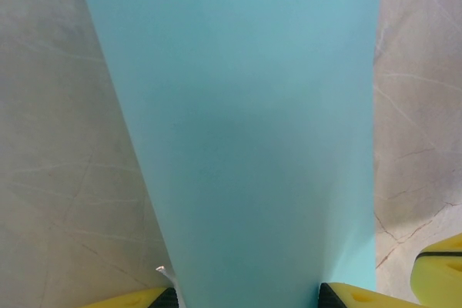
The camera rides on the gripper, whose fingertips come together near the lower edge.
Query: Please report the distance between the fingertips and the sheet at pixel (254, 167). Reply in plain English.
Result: Straight-line range from the fingertips to the sheet at pixel (254, 167): 1.6in.
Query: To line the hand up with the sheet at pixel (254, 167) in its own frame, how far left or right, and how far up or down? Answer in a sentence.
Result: The in-plane displacement from the gripper axis to the sheet at pixel (254, 167) amounts to 0.1in to the right and 1.5in up.
